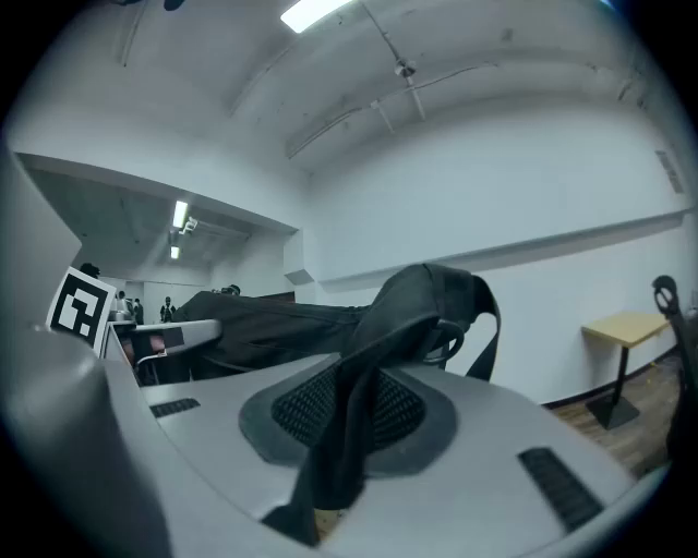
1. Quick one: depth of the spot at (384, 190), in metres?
Looks like 1.443 m.
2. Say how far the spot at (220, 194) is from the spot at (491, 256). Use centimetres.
It comes to 225.7 cm.
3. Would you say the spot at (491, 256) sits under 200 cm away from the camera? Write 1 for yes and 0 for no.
1
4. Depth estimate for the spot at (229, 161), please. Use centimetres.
Roughly 115.4 cm.
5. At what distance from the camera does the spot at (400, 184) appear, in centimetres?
Around 135.6 cm.
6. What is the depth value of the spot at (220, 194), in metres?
About 1.105 m from the camera.
